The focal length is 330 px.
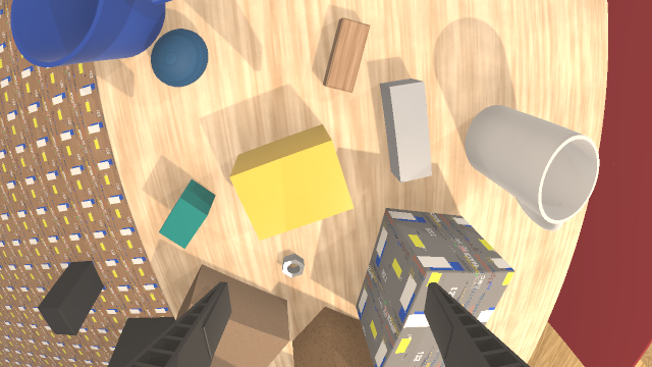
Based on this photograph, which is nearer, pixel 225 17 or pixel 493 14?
pixel 225 17

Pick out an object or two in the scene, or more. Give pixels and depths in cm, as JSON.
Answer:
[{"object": "nut", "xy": [292, 270], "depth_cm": 31.0}, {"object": "block", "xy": [290, 182], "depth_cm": 22.7}, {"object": "box", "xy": [406, 275], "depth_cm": 24.0}, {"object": "ball", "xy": [179, 57], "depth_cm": 19.2}]

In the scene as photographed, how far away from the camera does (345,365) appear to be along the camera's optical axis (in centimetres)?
27.2

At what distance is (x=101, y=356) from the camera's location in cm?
155.8

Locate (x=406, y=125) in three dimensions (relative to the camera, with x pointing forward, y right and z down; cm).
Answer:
(24.8, 6.3, -4.4)

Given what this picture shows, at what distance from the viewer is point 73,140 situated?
1085 mm

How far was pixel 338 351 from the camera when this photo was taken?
0.286 metres

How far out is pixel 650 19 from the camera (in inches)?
10.36

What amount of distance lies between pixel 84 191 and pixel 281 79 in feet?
4.523

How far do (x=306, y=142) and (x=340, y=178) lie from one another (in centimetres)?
3.6

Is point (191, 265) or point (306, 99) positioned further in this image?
point (191, 265)

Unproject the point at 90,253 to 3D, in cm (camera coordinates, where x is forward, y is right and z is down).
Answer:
(128.5, -113.2, 33.5)

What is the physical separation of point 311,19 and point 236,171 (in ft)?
0.419

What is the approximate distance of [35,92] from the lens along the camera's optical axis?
97.4cm

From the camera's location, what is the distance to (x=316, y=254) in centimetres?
31.3

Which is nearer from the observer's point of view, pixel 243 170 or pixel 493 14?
pixel 243 170

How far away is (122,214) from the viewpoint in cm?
123.9

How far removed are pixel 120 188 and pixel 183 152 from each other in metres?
1.191
